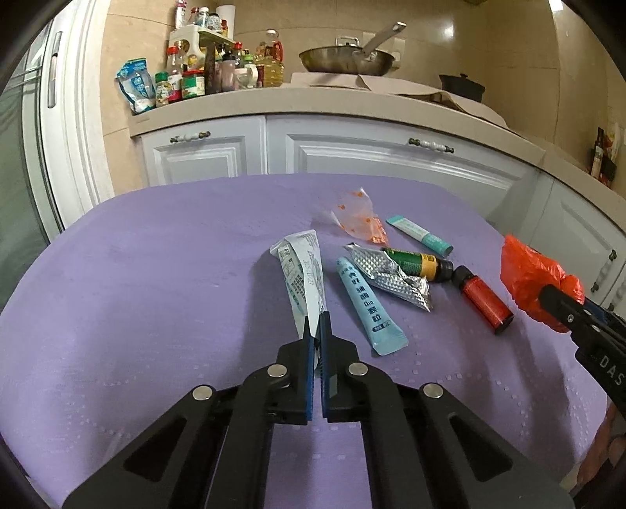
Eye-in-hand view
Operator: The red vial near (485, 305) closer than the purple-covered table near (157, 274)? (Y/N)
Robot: Y
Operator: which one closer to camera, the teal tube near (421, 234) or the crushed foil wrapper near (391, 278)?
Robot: The crushed foil wrapper is closer.
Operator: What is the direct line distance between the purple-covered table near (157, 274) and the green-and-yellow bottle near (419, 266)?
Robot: Estimated: 0.238 meters.
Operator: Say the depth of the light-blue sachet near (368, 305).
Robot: About 0.162 meters from the camera.
